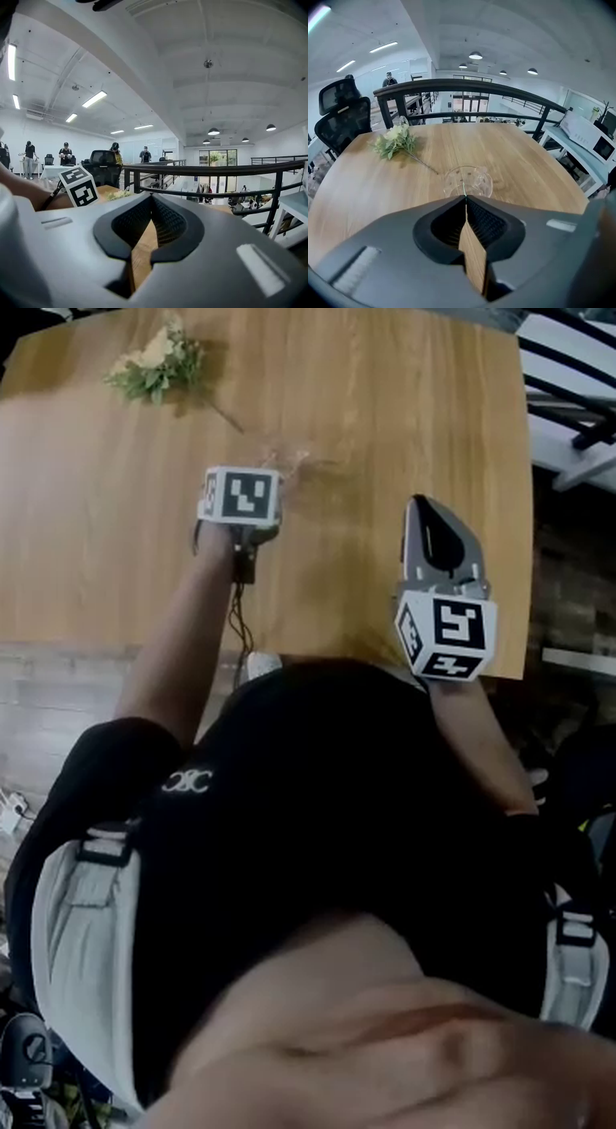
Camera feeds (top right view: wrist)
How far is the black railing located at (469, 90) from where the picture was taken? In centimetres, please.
54.1 cm
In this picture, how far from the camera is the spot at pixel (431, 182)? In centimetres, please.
25.3 cm
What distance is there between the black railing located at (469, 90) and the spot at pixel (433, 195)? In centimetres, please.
63.8 cm
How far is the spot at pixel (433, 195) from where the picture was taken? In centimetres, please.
22.4 cm
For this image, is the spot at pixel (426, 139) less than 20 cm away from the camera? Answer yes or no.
No
